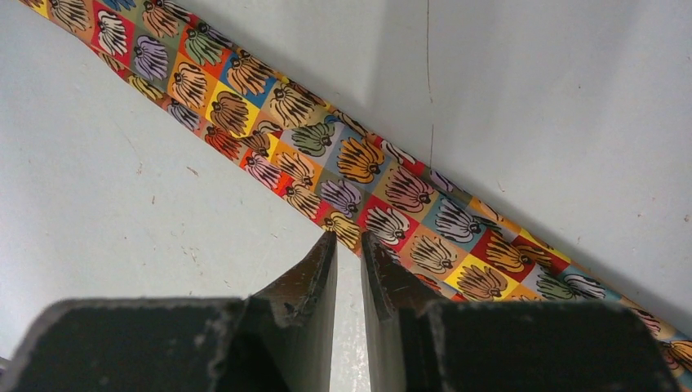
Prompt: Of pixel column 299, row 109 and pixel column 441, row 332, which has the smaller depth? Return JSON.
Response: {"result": "pixel column 441, row 332"}

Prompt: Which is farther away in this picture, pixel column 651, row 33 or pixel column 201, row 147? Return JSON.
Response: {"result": "pixel column 201, row 147"}

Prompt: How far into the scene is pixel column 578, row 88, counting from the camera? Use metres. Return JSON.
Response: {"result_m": 0.116}

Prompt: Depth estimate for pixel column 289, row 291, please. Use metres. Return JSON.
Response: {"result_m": 0.085}

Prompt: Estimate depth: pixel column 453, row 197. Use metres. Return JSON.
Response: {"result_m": 0.139}

